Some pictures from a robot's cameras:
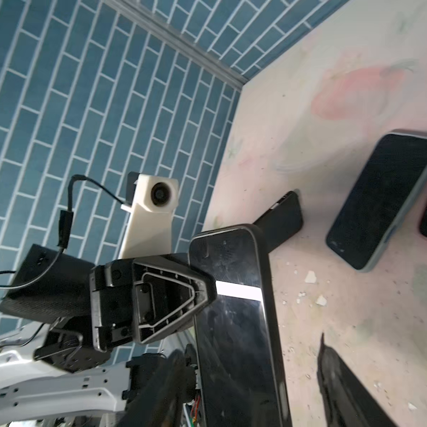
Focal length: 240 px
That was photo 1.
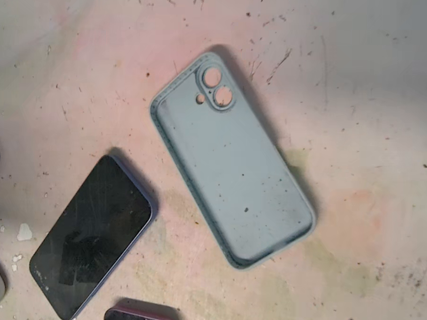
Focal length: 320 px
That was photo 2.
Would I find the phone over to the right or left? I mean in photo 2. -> left
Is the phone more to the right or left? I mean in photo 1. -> right
